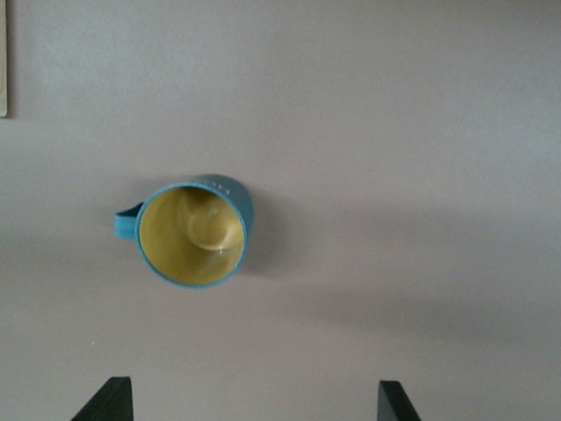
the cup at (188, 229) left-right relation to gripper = left
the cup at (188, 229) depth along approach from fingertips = 0.25 m
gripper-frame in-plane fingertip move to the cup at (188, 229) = left: 0.08 m / up: 0.04 m
